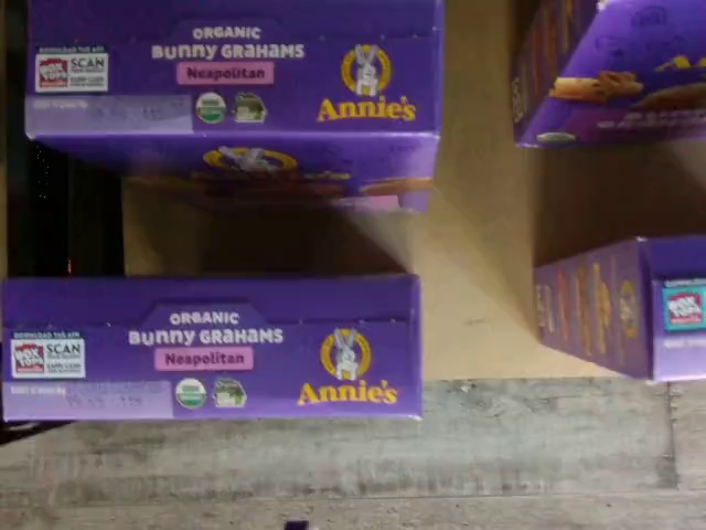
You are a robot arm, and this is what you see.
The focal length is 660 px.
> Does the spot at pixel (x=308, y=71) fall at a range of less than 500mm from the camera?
Yes.
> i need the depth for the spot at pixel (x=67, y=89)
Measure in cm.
Maybe 22.2cm.
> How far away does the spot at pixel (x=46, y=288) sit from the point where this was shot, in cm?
Around 21.7cm.
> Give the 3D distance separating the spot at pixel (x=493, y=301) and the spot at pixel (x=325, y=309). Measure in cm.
21.6cm or so.
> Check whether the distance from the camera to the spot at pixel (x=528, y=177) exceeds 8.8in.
Yes.
